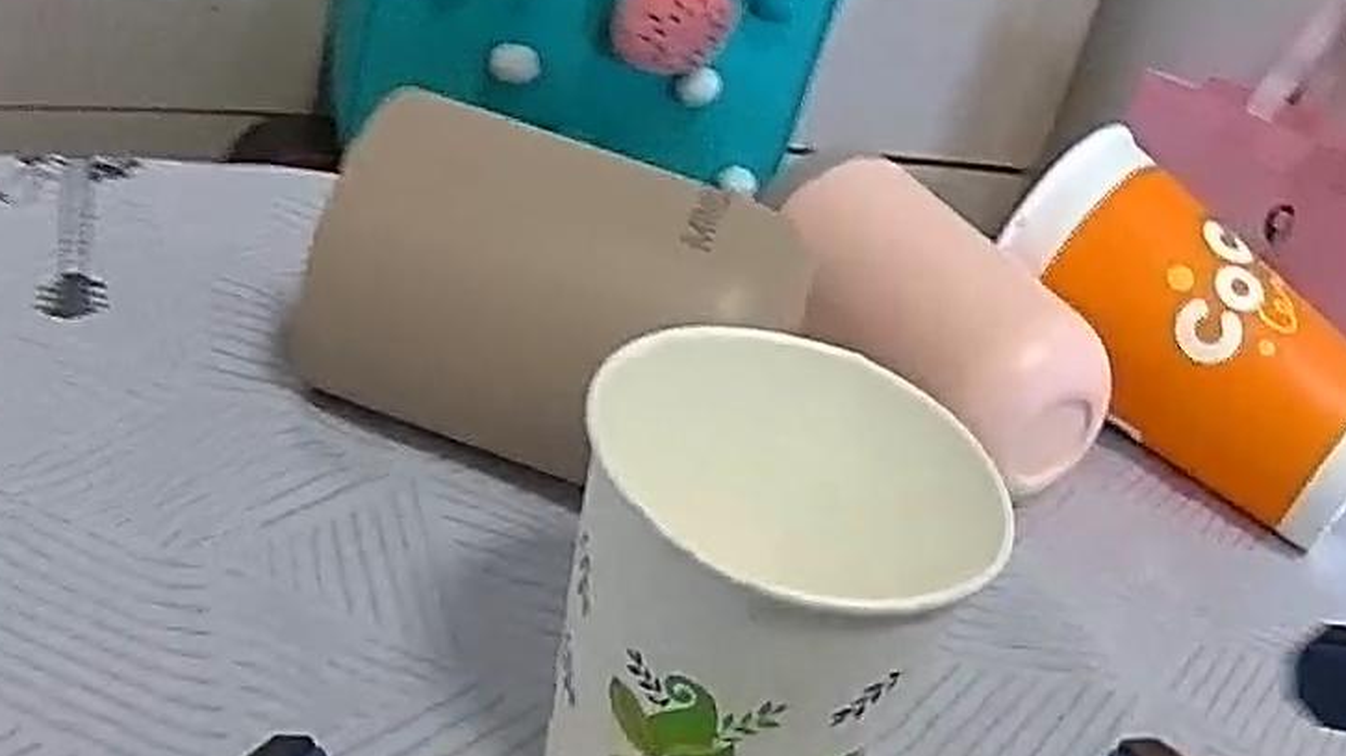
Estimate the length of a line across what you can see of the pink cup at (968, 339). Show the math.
Real size: about 11.3 cm
Edges: (787, 198), (1096, 438)
Apparent size = sqrt((1096 - 787)^2 + (438 - 198)^2) = 391 px
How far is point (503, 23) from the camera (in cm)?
78.2
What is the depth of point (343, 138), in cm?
82.5
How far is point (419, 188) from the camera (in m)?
0.292
